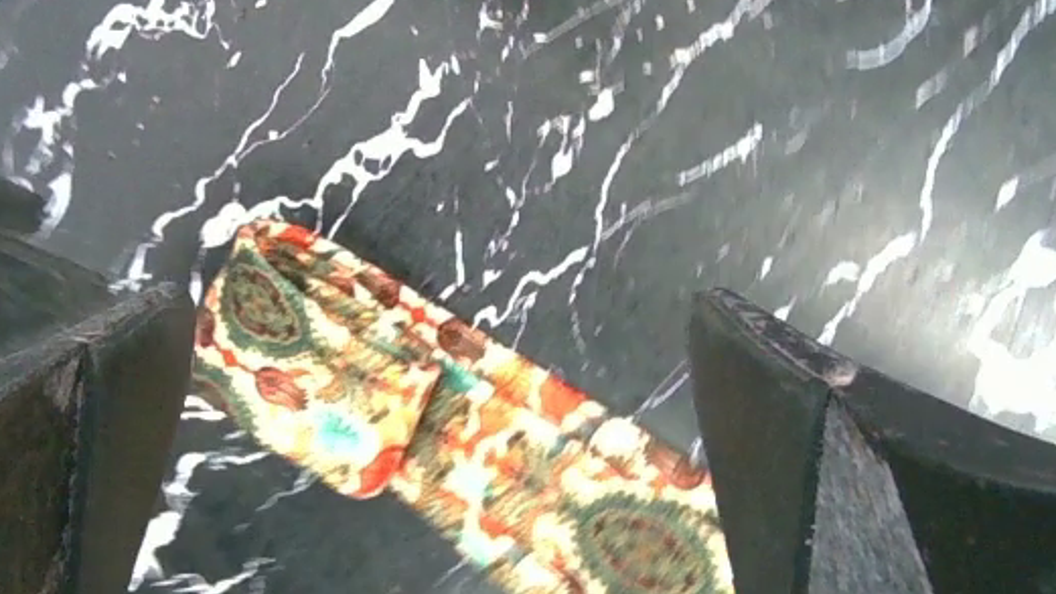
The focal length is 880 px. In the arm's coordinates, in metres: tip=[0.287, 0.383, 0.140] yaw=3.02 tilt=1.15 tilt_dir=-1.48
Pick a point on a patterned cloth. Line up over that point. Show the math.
Patterned cloth: pixel (363, 384)
Going straight down, the gripper lands at: (622, 346)
Error right in the image ≈ -0.064 m
Error up in the image ≈ -0.010 m
Image right, in the arm's axes = (cos(yaw), sin(yaw)) = (cos(3.02), sin(3.02)) = (-0.993, 0.121)
Image up, in the arm's axes = (-sin(yaw), cos(yaw)) = (-0.121, -0.993)
Move = error right × image right + error up × image up = -0.064 × (-0.993, 0.121) + (-0.010) × (-0.121, -0.993) = (0.065, 0.002) m
Goal = tip + move = (0.287, 0.383) + (0.065, 0.002) = (0.352, 0.385) m
Length of the move = √(0.065² + 0.002²) = 0.065 m
Lined up before the move (within 0.02 m)? 0.065 ≥ 0.02, so no
